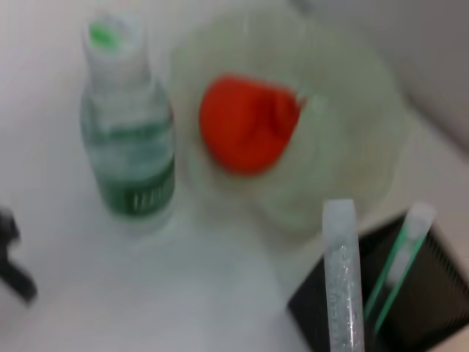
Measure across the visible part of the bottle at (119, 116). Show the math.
Real span: about 5.4 cm
Edge pixels: (81, 119), (171, 112)
Apparent span = sqrt((171 - 81)^2 + (119 - 112)^2) = 90 px
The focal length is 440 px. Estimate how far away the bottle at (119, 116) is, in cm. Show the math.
Depth = focal length * real span / apparent span = 440 * 5.4 / 90 = 26.4 cm
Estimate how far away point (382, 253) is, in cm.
30.7
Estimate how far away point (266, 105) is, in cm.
37.0
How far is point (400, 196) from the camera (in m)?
0.42
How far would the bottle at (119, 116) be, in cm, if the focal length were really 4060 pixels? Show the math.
Depth = focal length * real span / apparent span = 4060 * 5.4 / 90 = 243.6 cm
